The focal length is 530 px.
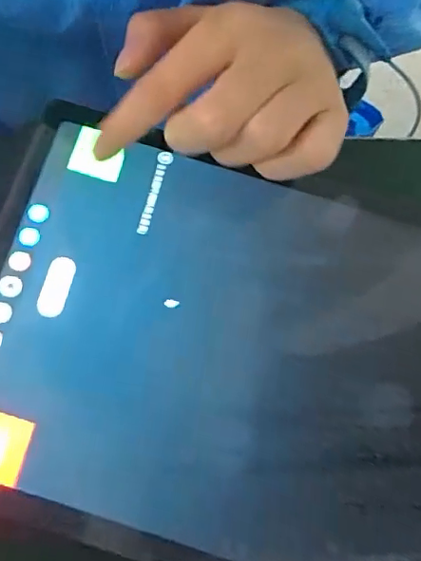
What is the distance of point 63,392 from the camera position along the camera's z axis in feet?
0.674

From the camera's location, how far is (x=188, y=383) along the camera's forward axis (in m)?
0.219

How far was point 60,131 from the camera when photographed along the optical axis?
0.703ft

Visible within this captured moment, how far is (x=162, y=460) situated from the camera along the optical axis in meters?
0.215

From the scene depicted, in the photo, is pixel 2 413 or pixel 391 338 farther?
pixel 391 338

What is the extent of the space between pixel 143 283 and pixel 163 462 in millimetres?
64

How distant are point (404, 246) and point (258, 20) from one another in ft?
0.375

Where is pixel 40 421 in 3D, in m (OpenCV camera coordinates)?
(-0.063, 0.047, 0.203)

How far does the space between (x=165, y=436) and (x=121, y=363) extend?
1.21 inches

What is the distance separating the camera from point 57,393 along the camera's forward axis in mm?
205

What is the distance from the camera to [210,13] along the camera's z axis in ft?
0.590

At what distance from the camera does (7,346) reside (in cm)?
20.2

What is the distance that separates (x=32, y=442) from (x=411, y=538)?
0.138 meters

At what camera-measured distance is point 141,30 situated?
18.7 cm

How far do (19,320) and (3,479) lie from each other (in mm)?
52

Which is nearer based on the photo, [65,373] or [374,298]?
[65,373]

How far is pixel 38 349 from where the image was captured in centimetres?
20.5

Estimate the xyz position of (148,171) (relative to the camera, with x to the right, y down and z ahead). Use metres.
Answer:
(-0.027, -0.048, 0.219)

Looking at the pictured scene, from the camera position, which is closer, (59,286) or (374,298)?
(59,286)

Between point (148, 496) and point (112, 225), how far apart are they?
0.098 meters

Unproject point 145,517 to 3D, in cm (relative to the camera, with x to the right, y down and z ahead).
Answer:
(-2.5, 7.8, 21.1)
